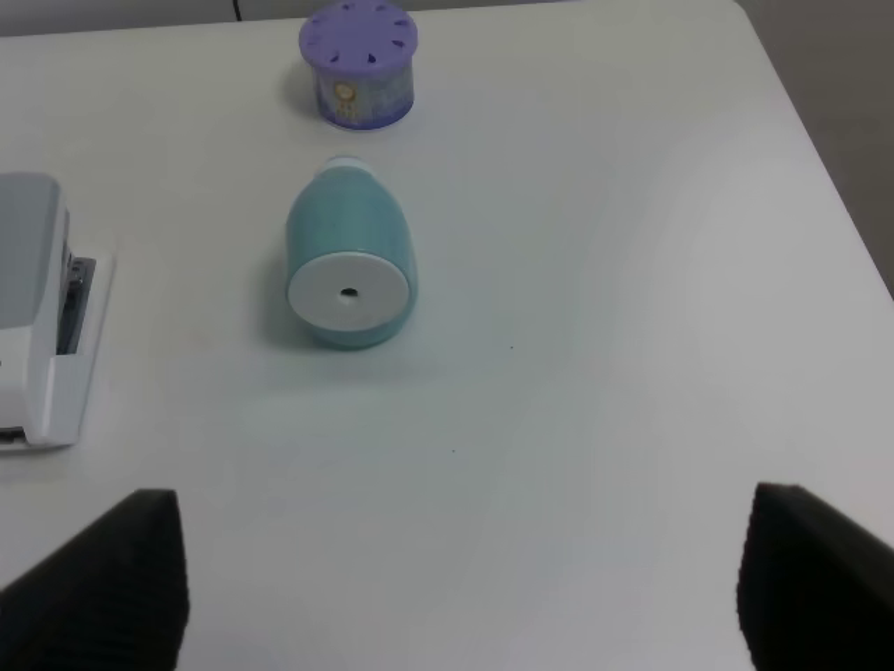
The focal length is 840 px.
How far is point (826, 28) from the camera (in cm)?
73.3
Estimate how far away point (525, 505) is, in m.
0.403
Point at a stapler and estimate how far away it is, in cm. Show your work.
Location: (35, 322)
Opposite edges: (56, 181), (56, 448)
Size in pixels = 448 - 181 = 267 px
Physical size ≈ 13.4 cm
Depth = focal length * physical size / size in pixels = 840 * 13.4 / 267 = 42.2 cm
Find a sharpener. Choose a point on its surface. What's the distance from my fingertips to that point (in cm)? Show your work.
Where the fingertips would meet: at (476, 557), depth ≈ 12.0 cm
Sharpener: at (351, 267), depth ≈ 39.2 cm
Ahead = object depth - fingertip depth = 39.2 - 12.0 = 27.2 cm
Right of the fingertips ≈ -4.8 cm
Down from the fingertips ≈ -6.5 cm
Total distance = sqrt(ahead^2 + right^2 + down^2) = sqrt(27.2^2 + (-4.8)^2 + (-6.5)^2) = 28.4 cm
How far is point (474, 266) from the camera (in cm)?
49.7
